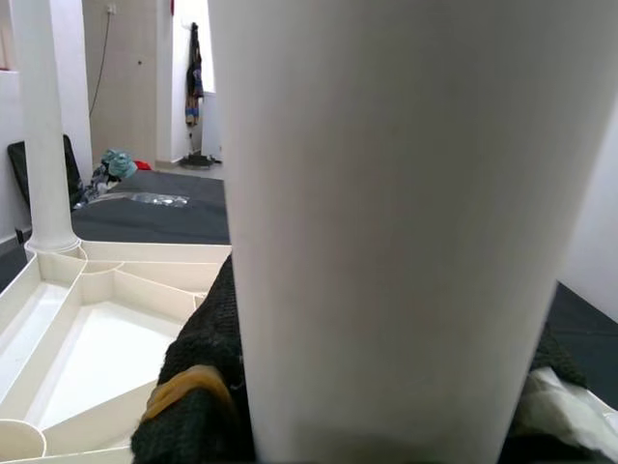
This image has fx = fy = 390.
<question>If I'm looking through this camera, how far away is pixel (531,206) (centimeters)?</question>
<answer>6.1 cm.</answer>
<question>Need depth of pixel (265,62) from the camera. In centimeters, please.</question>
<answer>6.0 cm.</answer>
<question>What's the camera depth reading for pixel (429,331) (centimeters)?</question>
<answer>6.2 cm.</answer>
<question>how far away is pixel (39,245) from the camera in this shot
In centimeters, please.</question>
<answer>42.2 cm.</answer>
